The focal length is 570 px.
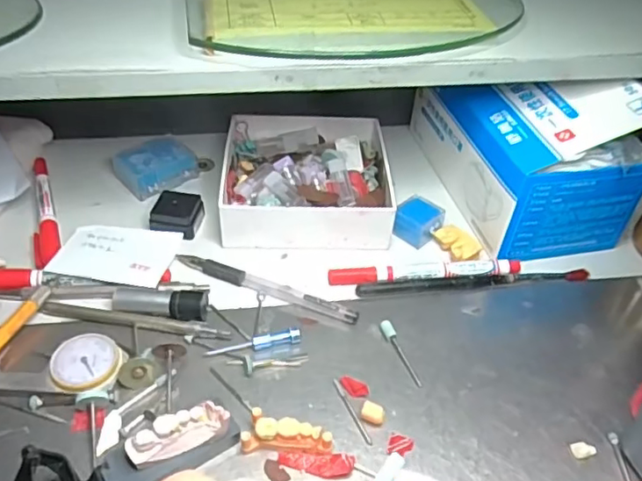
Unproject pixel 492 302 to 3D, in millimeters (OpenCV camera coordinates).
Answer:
(116, 42, 392)

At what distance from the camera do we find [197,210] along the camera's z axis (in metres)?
0.433

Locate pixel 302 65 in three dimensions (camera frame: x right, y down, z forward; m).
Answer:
(-0.011, -0.104, 0.342)

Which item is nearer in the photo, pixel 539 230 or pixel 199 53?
pixel 199 53

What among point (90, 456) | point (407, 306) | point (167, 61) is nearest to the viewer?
point (90, 456)

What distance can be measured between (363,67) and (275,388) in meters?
0.198

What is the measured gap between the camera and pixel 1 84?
315 millimetres

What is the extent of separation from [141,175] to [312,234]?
5.74 inches

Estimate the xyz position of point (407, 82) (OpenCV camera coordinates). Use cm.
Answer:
(5.3, -9.8, 35.8)

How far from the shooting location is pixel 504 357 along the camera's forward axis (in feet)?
1.177

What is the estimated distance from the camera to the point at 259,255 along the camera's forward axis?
0.417 metres

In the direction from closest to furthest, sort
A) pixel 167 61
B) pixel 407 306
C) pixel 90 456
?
pixel 90 456 < pixel 167 61 < pixel 407 306

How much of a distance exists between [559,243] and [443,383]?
154mm

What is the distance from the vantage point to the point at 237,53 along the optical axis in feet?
1.121

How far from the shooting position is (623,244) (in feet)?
1.488

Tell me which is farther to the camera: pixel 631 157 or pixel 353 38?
pixel 631 157

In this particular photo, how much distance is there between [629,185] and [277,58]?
0.253 metres

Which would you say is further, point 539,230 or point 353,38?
point 539,230

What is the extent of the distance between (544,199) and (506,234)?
3.5 centimetres

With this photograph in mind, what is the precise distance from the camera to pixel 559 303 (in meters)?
0.393

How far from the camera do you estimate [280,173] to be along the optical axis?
0.437m

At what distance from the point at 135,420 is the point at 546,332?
0.258 meters

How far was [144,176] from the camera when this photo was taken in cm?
44.8
